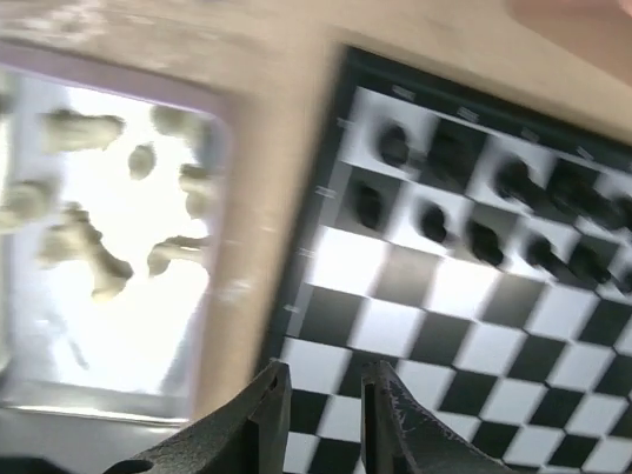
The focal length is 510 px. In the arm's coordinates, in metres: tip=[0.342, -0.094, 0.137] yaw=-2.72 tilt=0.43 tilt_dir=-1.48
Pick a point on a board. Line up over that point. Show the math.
Board: pixel (519, 259)
Spot straight below the gripper: (309, 247)
Error right in the picture ≈ 0.108 m
Error up in the picture ≈ -0.010 m
Picture right, in the arm's axes = (cos(yaw), sin(yaw)) = (cos(-2.72), sin(-2.72)) = (-0.912, -0.409)
Picture up, in the arm's axes = (-sin(yaw), cos(yaw)) = (0.409, -0.912)
Move = error right * picture right + error up * picture up = 0.108 * (-0.912, -0.409) + (-0.010) * (0.409, -0.912) = (-0.103, -0.035) m
Target = tip + move = (0.342, -0.094) + (-0.103, -0.035) = (0.239, -0.129) m
Length of the move = sqrt((-0.103)^2 + (-0.035)^2) = 0.109 m
Lined up before moving (within 0.02 m)? 0.109 >= 0.02, so no
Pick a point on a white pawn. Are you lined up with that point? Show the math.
White pawn: pixel (75, 132)
Spot straight below the gripper: (309, 247)
Error right in the picture ≈ -0.095 m
Error up in the picture ≈ 0.056 m
Picture right, in the arm's axes = (cos(yaw), sin(yaw)) = (cos(-2.72), sin(-2.72)) = (-0.912, -0.409)
Picture up, in the arm's axes = (-sin(yaw), cos(yaw)) = (0.409, -0.912)
Move = error right * picture right + error up * picture up = -0.095 * (-0.912, -0.409) + 0.056 * (0.409, -0.912) = (0.110, -0.012) m
Target = tip + move = (0.342, -0.094) + (0.110, -0.012) = (0.452, -0.106) m
Length of the move = sqrt(0.110^2 + (-0.012)^2) = 0.111 m
Lined up (within 0.02 m)? 0.111 >= 0.02, so no
